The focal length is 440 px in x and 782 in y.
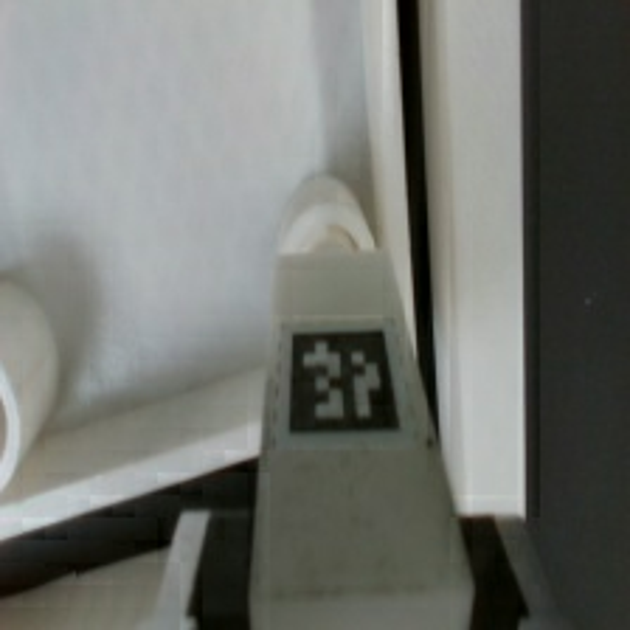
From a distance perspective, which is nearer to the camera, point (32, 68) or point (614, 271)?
point (32, 68)

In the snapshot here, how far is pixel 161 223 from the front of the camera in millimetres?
158

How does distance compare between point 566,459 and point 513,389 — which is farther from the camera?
point 566,459

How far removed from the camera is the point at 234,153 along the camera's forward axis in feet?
0.507

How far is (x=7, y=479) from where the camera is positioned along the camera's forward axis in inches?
5.84

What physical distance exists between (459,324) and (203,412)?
8.8 cm

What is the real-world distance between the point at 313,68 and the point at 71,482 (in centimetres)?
11.1

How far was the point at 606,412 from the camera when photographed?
0.597ft

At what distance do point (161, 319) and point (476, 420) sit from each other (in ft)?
0.370

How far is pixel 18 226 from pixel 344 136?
115 millimetres

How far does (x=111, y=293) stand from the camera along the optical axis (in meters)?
0.161

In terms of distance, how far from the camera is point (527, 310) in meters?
0.172

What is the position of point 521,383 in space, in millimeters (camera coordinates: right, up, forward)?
(66, -14, 145)

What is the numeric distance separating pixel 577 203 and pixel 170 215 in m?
0.149

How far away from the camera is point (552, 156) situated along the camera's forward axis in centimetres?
16.2

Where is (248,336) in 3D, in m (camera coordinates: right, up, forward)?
(-0.027, -0.006, 0.166)

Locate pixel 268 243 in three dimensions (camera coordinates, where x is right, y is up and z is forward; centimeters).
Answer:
(-1.8, 1.4, 16.1)

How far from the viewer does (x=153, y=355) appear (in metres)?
0.166

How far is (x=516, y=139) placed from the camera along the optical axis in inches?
5.12

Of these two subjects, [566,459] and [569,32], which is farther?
[566,459]
